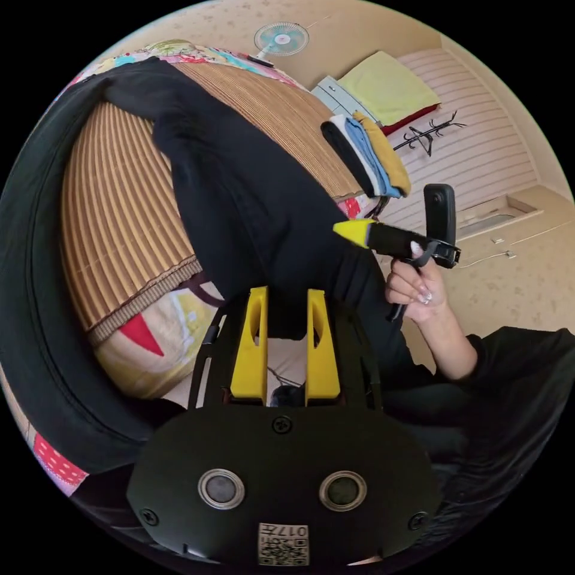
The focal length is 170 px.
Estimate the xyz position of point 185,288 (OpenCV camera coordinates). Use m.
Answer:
(-0.096, -0.005, 0.138)

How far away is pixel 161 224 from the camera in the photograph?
125 mm

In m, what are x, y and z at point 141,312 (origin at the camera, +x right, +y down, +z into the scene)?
(-0.124, 0.015, 0.107)

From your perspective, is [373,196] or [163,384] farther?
[373,196]

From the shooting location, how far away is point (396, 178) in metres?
0.453

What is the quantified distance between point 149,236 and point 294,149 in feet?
1.126

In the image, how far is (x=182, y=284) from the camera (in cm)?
13.6

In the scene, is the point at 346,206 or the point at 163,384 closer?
the point at 163,384

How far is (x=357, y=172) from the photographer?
49.6 cm

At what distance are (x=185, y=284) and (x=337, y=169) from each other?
513mm

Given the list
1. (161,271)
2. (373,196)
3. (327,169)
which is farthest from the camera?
(373,196)

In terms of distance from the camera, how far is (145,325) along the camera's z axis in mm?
110

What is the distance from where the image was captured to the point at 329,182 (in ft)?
1.110

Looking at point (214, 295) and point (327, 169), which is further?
point (327, 169)

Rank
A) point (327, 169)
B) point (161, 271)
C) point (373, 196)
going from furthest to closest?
point (373, 196), point (327, 169), point (161, 271)

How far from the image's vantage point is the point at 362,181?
1.681 feet

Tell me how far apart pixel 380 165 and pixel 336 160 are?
6.36 inches

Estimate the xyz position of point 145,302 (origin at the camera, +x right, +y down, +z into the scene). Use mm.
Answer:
(-121, 6, 110)

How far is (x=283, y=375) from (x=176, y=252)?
999 mm

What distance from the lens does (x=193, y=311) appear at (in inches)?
5.68

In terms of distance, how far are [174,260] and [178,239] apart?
0.071ft

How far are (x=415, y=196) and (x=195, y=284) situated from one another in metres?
2.612

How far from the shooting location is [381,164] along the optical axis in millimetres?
442
